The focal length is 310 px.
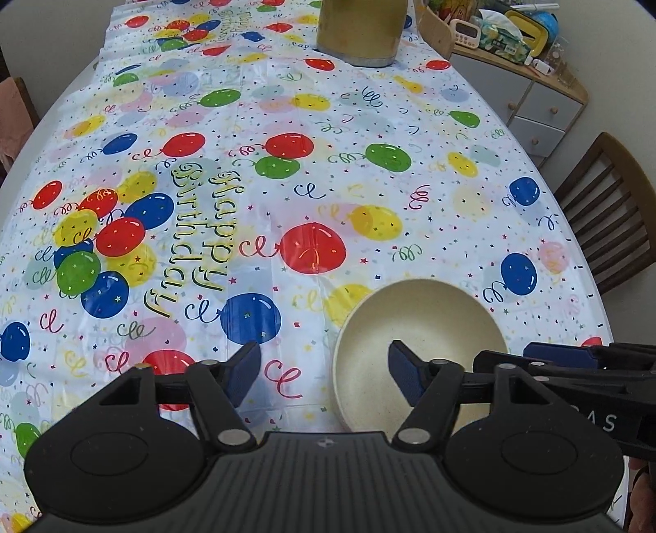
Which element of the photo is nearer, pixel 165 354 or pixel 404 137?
pixel 165 354

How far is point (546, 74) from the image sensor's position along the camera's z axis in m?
0.58

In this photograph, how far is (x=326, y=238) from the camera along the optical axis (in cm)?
24.7

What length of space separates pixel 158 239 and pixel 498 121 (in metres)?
0.45

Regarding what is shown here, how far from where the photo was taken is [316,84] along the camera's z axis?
356 mm

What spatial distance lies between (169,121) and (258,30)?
0.30 metres

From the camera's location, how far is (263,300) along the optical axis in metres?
0.22

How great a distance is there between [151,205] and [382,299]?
219 mm

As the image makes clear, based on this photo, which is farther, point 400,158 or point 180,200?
point 400,158

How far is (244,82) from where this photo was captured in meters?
0.35

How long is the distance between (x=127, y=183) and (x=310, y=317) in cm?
22.8

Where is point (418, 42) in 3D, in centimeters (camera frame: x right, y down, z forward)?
(20.4, -49.9, 50.4)

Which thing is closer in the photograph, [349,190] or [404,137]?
[349,190]

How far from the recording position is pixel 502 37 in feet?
1.59

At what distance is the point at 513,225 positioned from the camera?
0.28m

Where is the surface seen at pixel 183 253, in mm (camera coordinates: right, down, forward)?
(-113, -16, 228)

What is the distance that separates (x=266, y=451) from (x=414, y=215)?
25.2 centimetres

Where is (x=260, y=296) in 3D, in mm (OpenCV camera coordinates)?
(-46, 17, 219)

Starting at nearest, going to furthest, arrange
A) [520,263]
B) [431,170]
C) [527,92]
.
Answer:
[520,263] → [431,170] → [527,92]

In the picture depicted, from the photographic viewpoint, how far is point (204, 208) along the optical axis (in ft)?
0.82

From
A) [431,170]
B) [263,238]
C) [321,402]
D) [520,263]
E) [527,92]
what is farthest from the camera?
[527,92]

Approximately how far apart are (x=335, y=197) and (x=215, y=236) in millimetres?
110

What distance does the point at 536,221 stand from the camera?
295 millimetres
